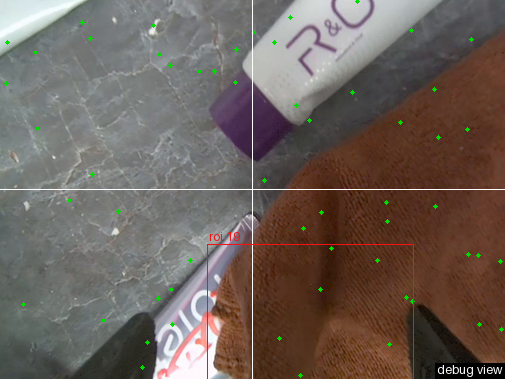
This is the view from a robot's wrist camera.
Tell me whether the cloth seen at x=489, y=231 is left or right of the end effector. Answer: right
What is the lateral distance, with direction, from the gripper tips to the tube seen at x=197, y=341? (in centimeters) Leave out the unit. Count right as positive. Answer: -4.2
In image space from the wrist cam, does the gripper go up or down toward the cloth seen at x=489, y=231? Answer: up
